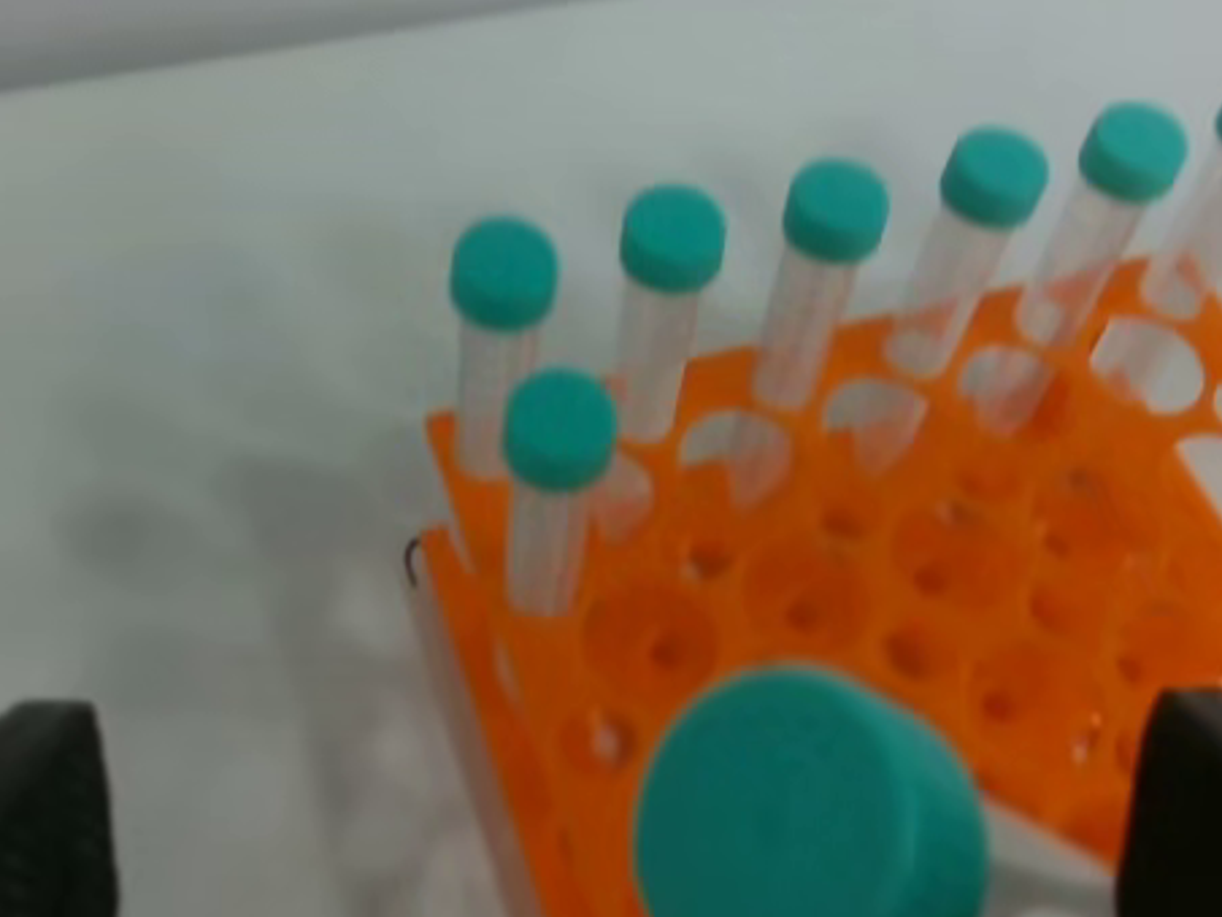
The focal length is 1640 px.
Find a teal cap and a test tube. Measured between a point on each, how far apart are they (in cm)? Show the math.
Teal cap: pixel (671, 225), depth ~ 32.4 cm
Test tube: pixel (504, 258), depth ~ 31.4 cm
Difference in the image plane ~ 3.3 cm
Depth difference = 32.4 - 31.4 = 1.0 cm
Straight-line distance = sqrt(difference in the image plane**2 + depth difference**2) = sqrt(3.3**2 + 1.0**2) = 3.4 cm
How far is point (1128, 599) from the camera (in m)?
0.37
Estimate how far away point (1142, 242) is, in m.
0.49
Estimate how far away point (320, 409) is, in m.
0.44
